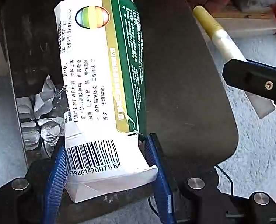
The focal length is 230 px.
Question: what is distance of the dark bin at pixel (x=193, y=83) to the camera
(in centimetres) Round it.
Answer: 21 cm

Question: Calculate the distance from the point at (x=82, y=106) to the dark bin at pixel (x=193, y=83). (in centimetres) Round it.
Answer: 14 cm

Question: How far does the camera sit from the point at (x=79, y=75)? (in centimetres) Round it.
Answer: 11 cm

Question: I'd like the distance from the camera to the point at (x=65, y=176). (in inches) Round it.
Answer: 4 in

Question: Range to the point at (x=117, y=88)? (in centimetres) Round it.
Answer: 11 cm

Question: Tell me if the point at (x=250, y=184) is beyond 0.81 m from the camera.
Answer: No

